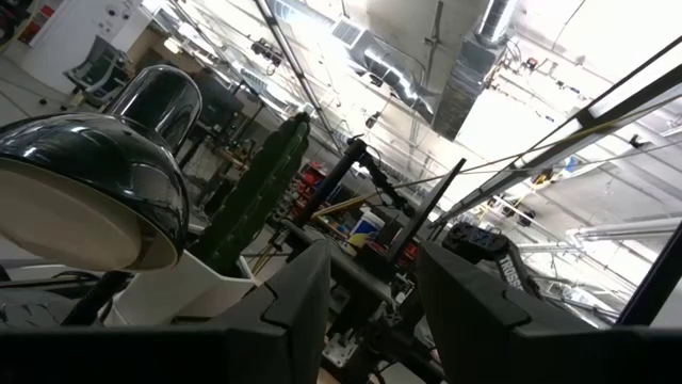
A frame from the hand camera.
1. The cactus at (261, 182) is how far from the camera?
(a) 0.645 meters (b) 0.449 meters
b
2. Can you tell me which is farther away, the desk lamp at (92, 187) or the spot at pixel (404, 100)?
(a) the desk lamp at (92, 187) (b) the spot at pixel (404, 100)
b
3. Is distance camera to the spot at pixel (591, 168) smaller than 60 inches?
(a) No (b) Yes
a
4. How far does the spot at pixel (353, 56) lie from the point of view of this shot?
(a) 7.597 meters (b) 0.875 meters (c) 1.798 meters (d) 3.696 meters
d
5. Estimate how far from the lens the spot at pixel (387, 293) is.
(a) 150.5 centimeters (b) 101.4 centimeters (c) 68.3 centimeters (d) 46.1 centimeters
b
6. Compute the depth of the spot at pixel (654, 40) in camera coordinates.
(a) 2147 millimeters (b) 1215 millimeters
a
